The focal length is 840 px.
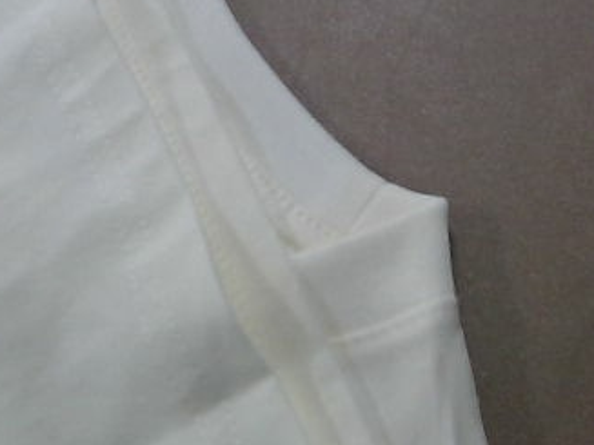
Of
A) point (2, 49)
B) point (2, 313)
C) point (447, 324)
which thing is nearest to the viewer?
point (447, 324)

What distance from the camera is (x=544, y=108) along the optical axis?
19.1 cm

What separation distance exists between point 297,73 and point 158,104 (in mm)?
34

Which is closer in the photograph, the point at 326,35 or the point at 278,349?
the point at 278,349

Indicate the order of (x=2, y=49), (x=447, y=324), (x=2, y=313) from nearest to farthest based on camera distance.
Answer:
(x=447, y=324), (x=2, y=313), (x=2, y=49)

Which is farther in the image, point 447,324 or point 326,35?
point 326,35

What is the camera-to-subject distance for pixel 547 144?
0.188m

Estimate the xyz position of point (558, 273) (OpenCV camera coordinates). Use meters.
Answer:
(0.056, 0.011, 0.177)

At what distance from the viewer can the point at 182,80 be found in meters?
0.208

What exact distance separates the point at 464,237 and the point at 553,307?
24 mm

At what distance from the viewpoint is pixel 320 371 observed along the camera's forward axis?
0.575ft

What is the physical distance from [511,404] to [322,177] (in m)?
0.065

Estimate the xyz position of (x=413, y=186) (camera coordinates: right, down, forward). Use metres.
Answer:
(0.027, -0.008, 0.191)

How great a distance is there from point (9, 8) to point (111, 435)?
11.6 centimetres

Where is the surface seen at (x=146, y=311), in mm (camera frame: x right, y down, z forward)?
(-33, 19, 187)

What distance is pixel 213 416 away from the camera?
0.176m

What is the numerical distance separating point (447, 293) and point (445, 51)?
62mm

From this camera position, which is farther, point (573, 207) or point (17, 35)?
point (17, 35)

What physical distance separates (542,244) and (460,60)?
0.164 feet

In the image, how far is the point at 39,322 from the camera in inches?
7.55

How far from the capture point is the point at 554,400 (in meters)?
0.169

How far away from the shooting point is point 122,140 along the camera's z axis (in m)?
0.204

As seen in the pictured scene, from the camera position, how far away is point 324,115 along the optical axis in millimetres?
202
